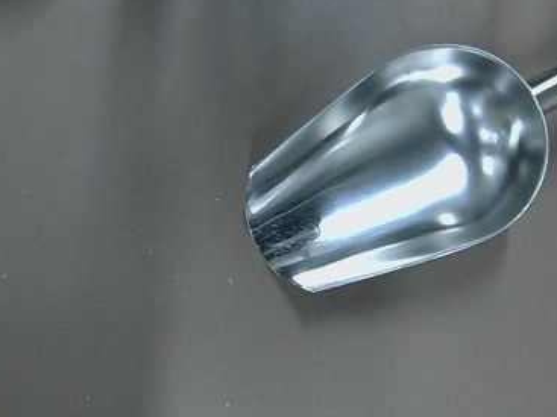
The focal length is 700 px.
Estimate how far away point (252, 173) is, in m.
0.357
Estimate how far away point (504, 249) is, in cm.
36.6
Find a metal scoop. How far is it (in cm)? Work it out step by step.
Location: (425, 159)
Opposite edges: (458, 45), (516, 219)
Span in the image = √((516 − 458)² + (219 − 45)²) = 183 px
Physical span ≈ 8.7 cm
Depth = focal length × physical span ÷ span in the image = 700 × 8.7 ÷ 183 = 33.3 cm
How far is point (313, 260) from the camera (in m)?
0.350
